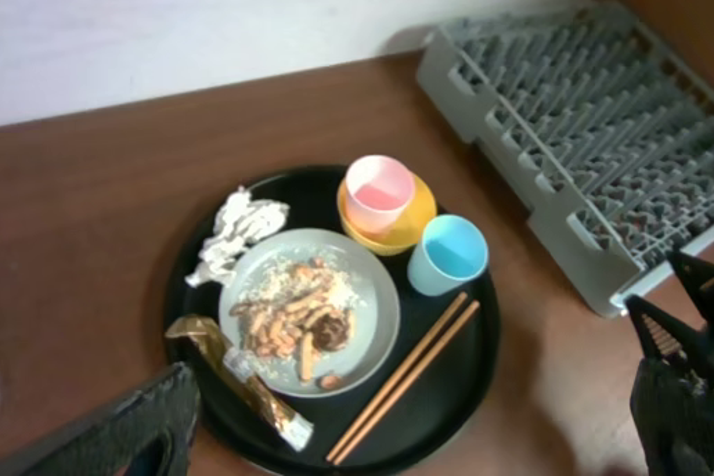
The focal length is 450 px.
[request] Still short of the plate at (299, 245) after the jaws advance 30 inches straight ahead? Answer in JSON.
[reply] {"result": false}
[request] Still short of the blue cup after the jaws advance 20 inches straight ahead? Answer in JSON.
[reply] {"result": false}
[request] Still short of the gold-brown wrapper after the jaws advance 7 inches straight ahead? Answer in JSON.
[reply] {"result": true}
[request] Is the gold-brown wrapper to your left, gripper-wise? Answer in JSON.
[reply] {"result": true}
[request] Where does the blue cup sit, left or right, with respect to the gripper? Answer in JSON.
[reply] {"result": "right"}
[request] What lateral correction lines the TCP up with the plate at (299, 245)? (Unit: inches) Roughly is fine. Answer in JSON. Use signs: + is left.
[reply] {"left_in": 5}
